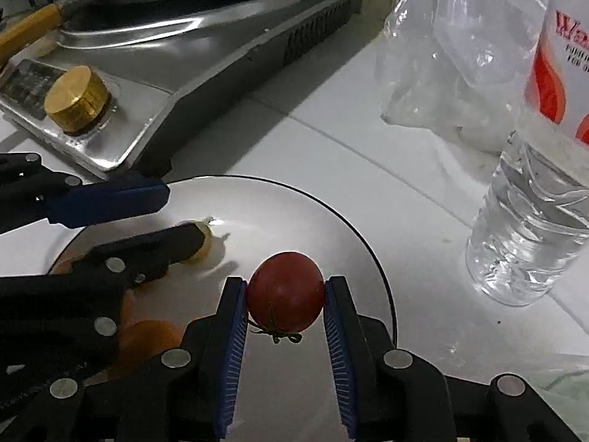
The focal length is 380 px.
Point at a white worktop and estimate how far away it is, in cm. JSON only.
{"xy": [339, 150], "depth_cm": 28.0}
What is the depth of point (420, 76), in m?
0.263
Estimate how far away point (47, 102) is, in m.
0.190
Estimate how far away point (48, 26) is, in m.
0.276
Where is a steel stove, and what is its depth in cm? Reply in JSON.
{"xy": [192, 57], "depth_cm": 23.3}
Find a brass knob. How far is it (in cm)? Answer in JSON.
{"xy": [77, 100], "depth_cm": 18.3}
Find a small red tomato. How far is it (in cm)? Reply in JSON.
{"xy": [286, 290], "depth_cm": 11.1}
